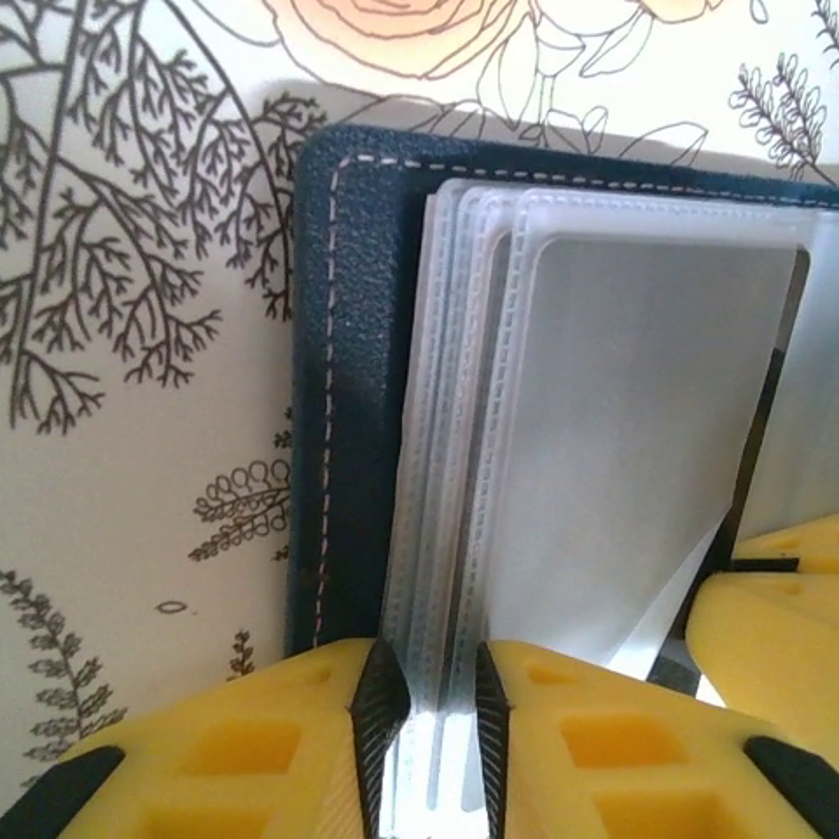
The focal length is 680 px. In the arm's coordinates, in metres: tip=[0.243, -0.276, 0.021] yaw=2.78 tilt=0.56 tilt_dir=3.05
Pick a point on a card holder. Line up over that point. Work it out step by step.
Card holder: pixel (350, 350)
Where the gripper would land: (433, 669)
Error right in the image ≈ -0.010 m
Error up in the image ≈ 0.046 m
Image right, in the arm's axes = (cos(yaw), sin(yaw)) = (cos(2.78), sin(2.78)) = (-0.935, 0.354)
Image up, in the arm's axes = (-sin(yaw), cos(yaw)) = (-0.354, -0.935)
Move = error right × image right + error up × image up = -0.010 × (-0.935, 0.354) + 0.046 × (-0.354, -0.935) = (-0.007, -0.047) m
Goal = tip + move = (0.243, -0.276) + (-0.007, -0.047) = (0.236, -0.323) m
Distance to move = √((-0.007)² + (-0.047)²) = 0.048 m
Lined up before the move (within 0.02 m)? 0.048 ≥ 0.02, so no
